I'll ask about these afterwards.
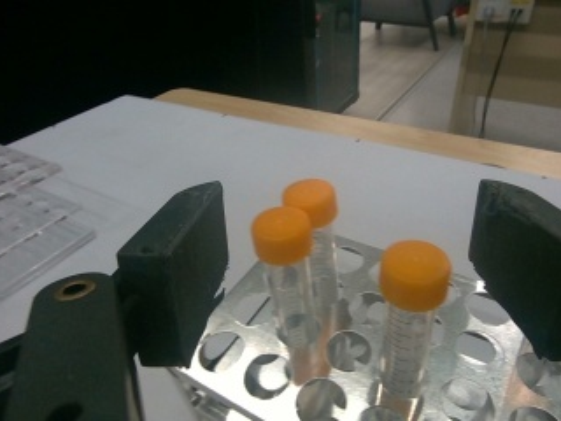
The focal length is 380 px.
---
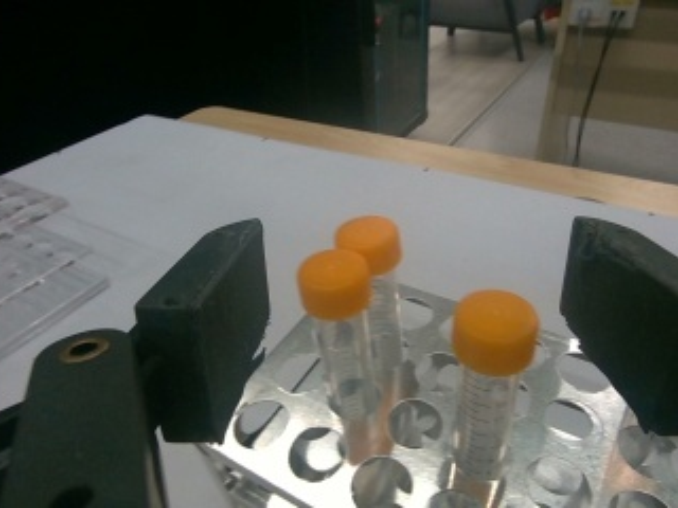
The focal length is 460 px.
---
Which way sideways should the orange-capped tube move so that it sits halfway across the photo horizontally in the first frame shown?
Left

